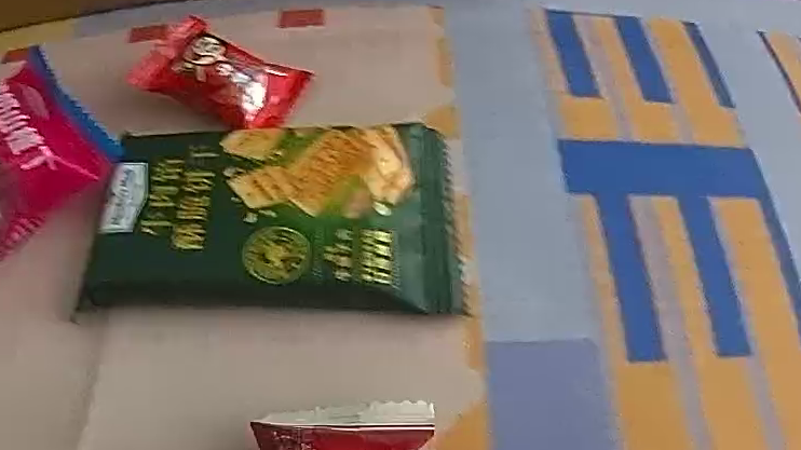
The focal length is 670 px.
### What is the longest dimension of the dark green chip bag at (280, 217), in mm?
about 83 mm

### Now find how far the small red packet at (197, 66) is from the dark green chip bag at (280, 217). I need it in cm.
about 5.2 cm

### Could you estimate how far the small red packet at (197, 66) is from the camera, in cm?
about 16.3 cm

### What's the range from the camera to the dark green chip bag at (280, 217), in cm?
about 14.7 cm

